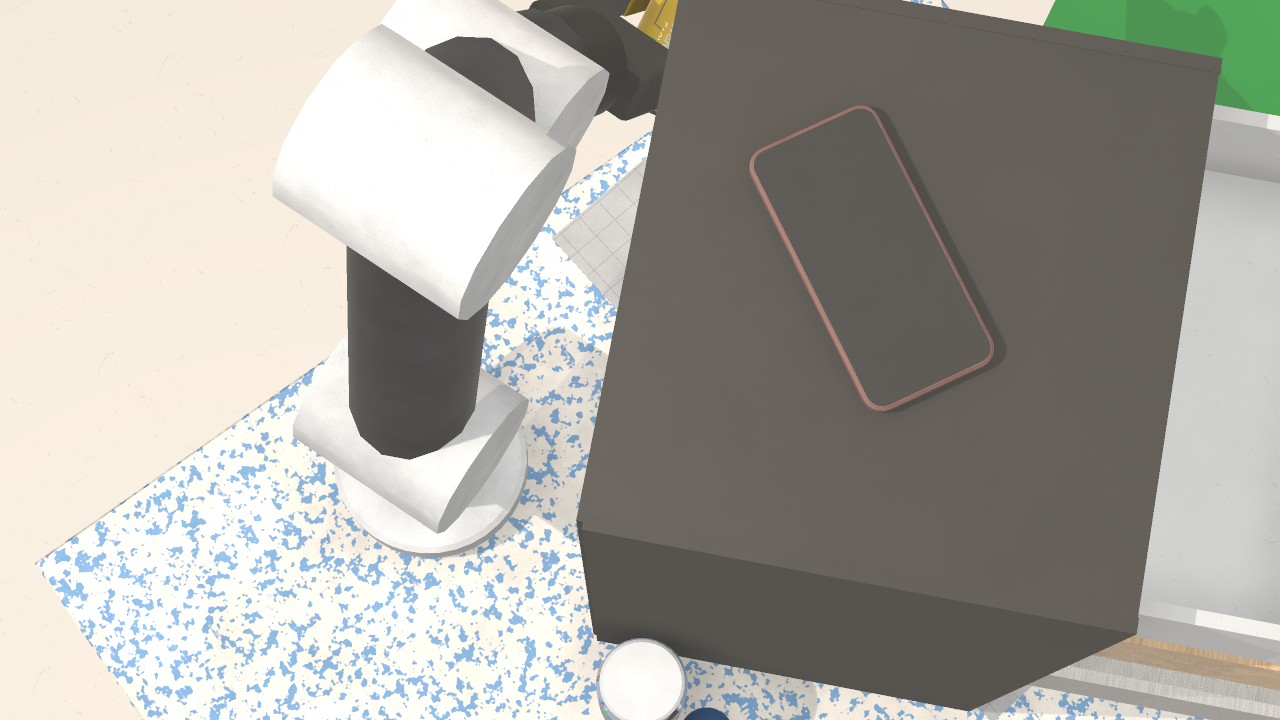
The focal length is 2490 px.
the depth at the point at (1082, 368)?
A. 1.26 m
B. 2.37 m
A
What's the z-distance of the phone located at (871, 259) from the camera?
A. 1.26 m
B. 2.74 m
A
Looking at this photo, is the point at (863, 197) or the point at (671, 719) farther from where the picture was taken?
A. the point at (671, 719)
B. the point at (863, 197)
A
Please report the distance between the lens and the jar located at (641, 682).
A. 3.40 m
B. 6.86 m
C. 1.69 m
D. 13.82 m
C
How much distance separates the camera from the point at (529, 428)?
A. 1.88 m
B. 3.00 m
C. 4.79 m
A
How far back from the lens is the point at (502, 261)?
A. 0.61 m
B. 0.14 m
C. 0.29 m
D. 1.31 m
D
